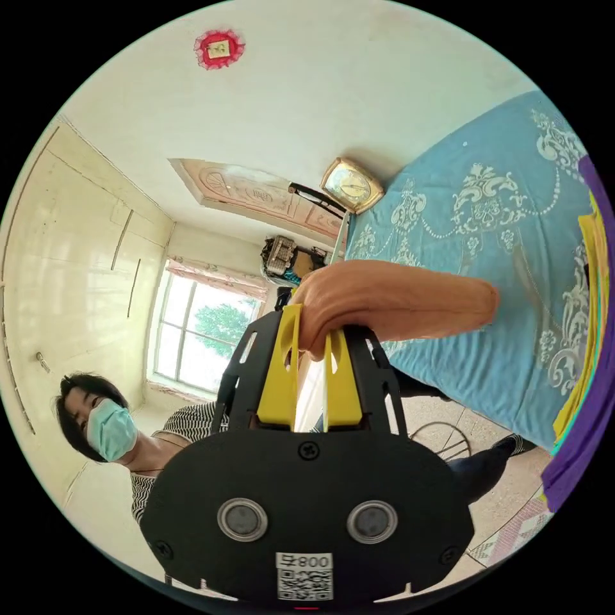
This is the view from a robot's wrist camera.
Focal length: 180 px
In this image, the depth of the spot at (x=207, y=300) is roughly 3.83 m.
Of the spot at (x=374, y=219) and the spot at (x=186, y=392), nearest the camera position is the spot at (x=374, y=219).
As far as I can tell, the spot at (x=423, y=355) is 0.53 m from the camera.
The spot at (x=393, y=351) has a depth from the camera of 0.70 m.
The depth of the spot at (x=221, y=231) is 3.37 m.
The z-distance from the camera to the spot at (x=286, y=232) is 2.80 m.
